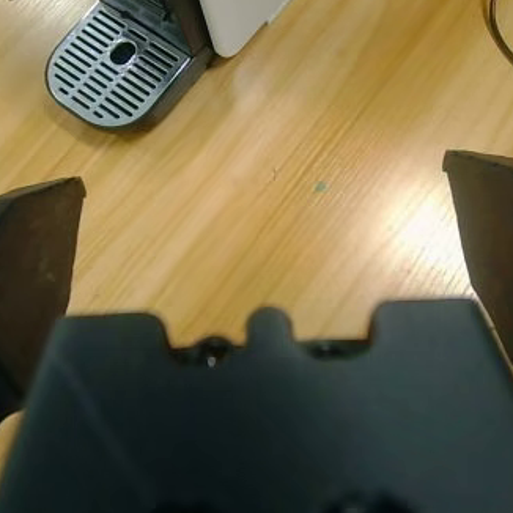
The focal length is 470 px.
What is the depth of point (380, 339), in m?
0.055
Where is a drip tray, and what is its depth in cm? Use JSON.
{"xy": [115, 71], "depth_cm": 31.0}
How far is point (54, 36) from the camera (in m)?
0.348
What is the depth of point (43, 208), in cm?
10.2
